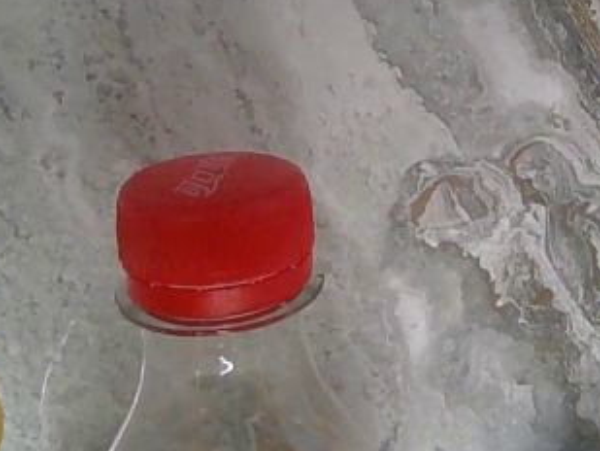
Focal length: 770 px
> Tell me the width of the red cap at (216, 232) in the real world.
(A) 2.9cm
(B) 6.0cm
A
